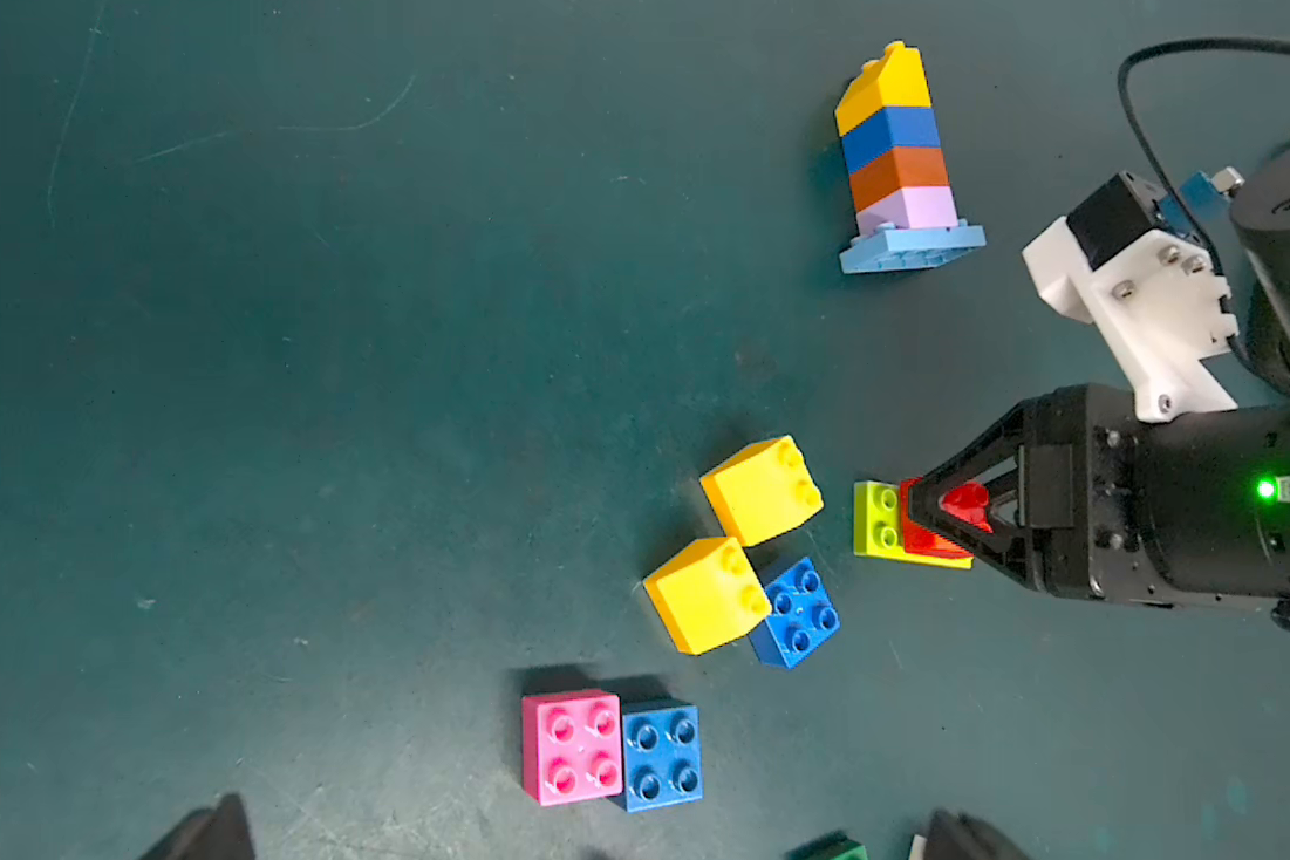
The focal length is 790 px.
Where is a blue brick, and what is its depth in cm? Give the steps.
Pixel: (800, 627)
Edges: (749, 637), (829, 597)
Size in pixels = sqrt((829 - 749)^2 + (637 - 597)^2) = 89 px
Real size: about 3.6 cm
Depth = focal length * real size / size in pixels = 790 * 3.6 / 89 = 32.0 cm
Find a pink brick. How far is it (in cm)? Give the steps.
Pixel: (573, 739)
Edges: (524, 749), (621, 746)
Size in pixels = sqrt((621 - 524)^2 + (749 - 746)^2) = 97 px
Real size: about 3.5 cm
Depth = focal length * real size / size in pixels = 790 * 3.5 / 97 = 28.5 cm
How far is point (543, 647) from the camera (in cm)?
29.2
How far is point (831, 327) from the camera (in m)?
0.368
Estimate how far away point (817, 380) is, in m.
0.360
